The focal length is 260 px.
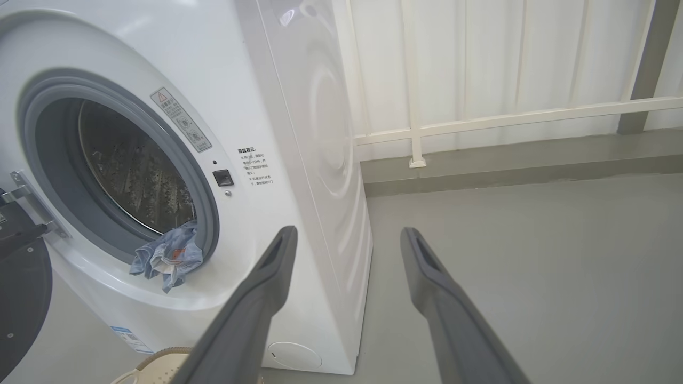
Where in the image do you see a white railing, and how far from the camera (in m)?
(507,120), 1.027 m

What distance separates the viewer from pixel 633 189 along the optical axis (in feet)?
2.714

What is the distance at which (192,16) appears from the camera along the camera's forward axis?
0.729 feet

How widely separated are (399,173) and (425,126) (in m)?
0.227

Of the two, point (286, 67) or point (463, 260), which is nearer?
point (286, 67)

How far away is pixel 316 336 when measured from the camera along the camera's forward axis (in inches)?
18.36

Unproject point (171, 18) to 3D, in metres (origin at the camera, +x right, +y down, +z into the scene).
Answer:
(-0.152, -0.176, 0.227)

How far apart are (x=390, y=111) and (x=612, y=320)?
3.150 ft

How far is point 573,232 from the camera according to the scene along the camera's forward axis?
0.741 metres

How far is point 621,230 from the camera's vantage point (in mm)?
704

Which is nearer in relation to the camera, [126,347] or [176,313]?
[176,313]

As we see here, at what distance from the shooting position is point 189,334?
0.556 m

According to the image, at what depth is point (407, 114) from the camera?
1115mm

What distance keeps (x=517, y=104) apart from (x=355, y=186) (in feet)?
2.689

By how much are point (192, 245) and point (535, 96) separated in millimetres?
1259

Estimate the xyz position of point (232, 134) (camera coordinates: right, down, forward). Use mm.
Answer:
(-118, -87, 283)

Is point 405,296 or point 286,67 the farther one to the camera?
point 405,296

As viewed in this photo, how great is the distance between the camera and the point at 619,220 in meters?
0.735
